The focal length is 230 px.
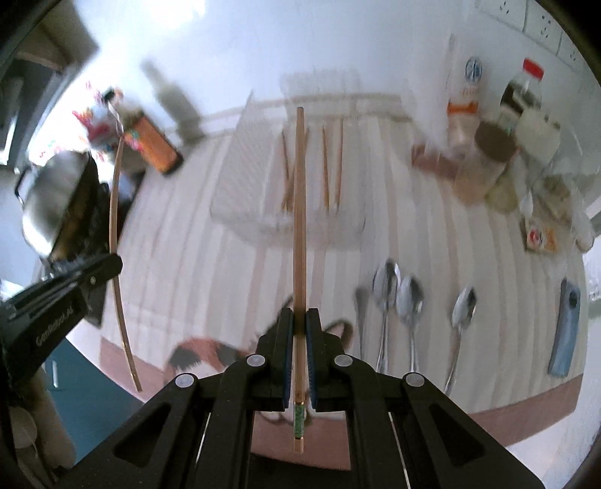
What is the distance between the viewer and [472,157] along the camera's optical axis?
0.210 metres

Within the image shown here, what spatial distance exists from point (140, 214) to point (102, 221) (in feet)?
0.376

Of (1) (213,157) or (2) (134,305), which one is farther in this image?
(1) (213,157)

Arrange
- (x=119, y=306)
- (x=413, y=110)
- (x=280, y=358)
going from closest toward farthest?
(x=280, y=358)
(x=119, y=306)
(x=413, y=110)

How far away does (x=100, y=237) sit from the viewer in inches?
15.50

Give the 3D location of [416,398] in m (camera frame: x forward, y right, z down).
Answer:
(0.057, 0.037, 0.046)

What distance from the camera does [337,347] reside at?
9.3 cm

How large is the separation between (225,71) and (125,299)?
1.499 ft

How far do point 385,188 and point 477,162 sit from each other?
141mm

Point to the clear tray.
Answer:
(244, 180)

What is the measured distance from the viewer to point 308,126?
375mm

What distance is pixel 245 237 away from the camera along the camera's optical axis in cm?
27.6

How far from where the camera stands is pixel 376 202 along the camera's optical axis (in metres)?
0.304

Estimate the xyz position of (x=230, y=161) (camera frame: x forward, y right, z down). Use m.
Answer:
(0.248, -0.081, -0.110)

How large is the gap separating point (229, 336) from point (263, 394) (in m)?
0.242

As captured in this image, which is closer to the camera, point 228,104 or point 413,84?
point 413,84

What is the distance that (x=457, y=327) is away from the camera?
229 mm

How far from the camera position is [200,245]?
1.130 ft
